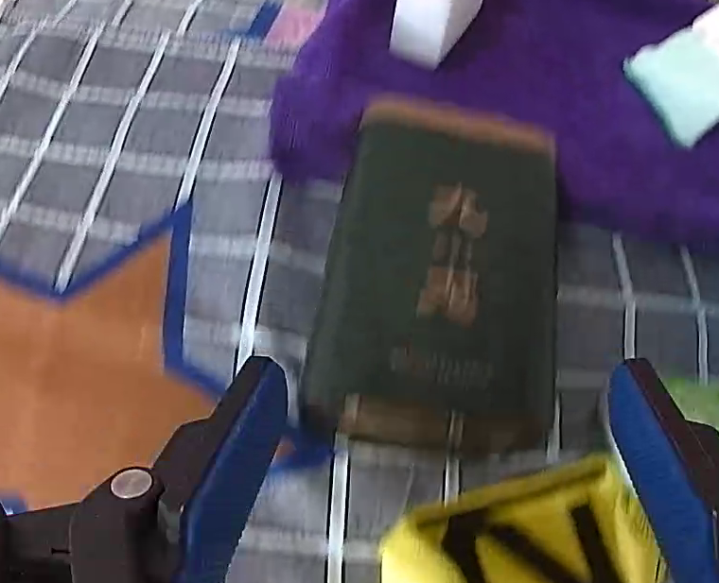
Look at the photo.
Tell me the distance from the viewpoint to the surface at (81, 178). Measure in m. 0.258
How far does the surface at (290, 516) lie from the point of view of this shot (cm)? 20.7
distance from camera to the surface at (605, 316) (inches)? 10.1
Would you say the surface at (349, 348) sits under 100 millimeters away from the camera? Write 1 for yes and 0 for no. 0
